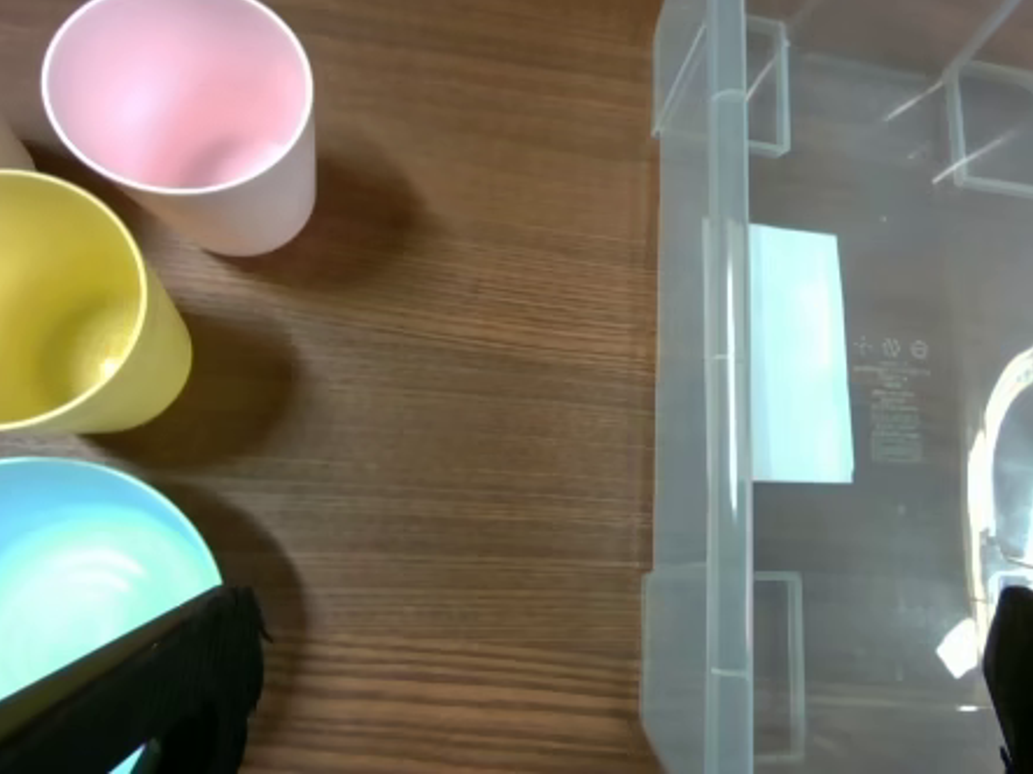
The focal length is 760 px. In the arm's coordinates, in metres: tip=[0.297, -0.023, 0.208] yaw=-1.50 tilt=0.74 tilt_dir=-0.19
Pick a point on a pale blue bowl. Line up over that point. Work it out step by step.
Pale blue bowl: pixel (45, 553)
Where the gripper would land: (497, 575)
Offset right in the image ≈ -0.161 m
Offset up in the image ≈ 0.006 m
Image right, in the arm's axes = (cos(yaw), sin(yaw)) = (cos(-1.50), sin(-1.50)) = (0.071, -0.997)
Image up, in the arm's axes = (-sin(yaw), cos(yaw)) = (0.997, 0.071)
Move = offset right × image right + offset up × image up = -0.161 × (0.071, -0.997) + 0.006 × (0.997, 0.071) = (-0.005, 0.161) m
New position = tip + move = (0.297, -0.023) + (-0.005, 0.161) = (0.292, 0.138) m
Distance to move = √((-0.005)² + 0.161²) = 0.161 m
Lined up already (within 0.02 m)? 0.161 ≥ 0.02, so no
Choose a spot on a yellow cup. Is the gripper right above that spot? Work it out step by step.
Yellow cup: pixel (33, 332)
Where the gripper would land: (497, 575)
Offset right in the image ≈ -0.173 m
Offset up in the image ≈ 0.083 m
Image right, in the arm's axes = (cos(yaw), sin(yaw)) = (cos(-1.50), sin(-1.50)) = (0.071, -0.997)
Image up, in the arm's axes = (-sin(yaw), cos(yaw)) = (0.997, 0.071)
Move = offset right × image right + offset up × image up = -0.173 × (0.071, -0.997) + 0.083 × (0.997, 0.071) = (0.070, 0.178) m
New position = tip + move = (0.297, -0.023) + (0.070, 0.178) = (0.367, 0.155) m
Distance to move = √(0.070² + 0.178²) = 0.191 m
Lined up (within 0.02 m)? 0.191 ≥ 0.02, so no
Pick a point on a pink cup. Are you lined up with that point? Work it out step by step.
Pink cup: pixel (173, 71)
Where the gripper would land: (497, 575)
Offset right in the image ≈ -0.129 m
Offset up in the image ≈ 0.174 m
Image right, in the arm's axes = (cos(yaw), sin(yaw)) = (cos(-1.50), sin(-1.50)) = (0.071, -0.997)
Image up, in the arm's axes = (-sin(yaw), cos(yaw)) = (0.997, 0.071)
Move = offset right × image right + offset up × image up = -0.129 × (0.071, -0.997) + 0.174 × (0.997, 0.071) = (0.164, 0.141) m
New position = tip + move = (0.297, -0.023) + (0.164, 0.141) = (0.461, 0.118) m
Distance to move = √(0.164² + 0.141²) = 0.216 m
Lined up (within 0.02 m)? 0.216 ≥ 0.02, so no
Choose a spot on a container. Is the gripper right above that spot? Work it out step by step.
Container: pixel (1013, 134)
Where the gripper would land: (497, 575)
Offset right in the image ≈ 0.272 m
Offset up in the image ≈ 0.238 m
Image right, in the arm's axes = (cos(yaw), sin(yaw)) = (cos(-1.50), sin(-1.50)) = (0.071, -0.997)
Image up, in the arm's axes = (-sin(yaw), cos(yaw)) = (0.997, 0.071)
Move = offset right × image right + offset up × image up = 0.272 × (0.071, -0.997) + 0.238 × (0.997, 0.071) = (0.257, -0.254) m
New position = tip + move = (0.297, -0.023) + (0.257, -0.254) = (0.554, -0.277) m
Distance to move = √(0.257² + (-0.254)²) = 0.361 m
Lined up (within 0.02 m)? 0.361 ≥ 0.02, so no
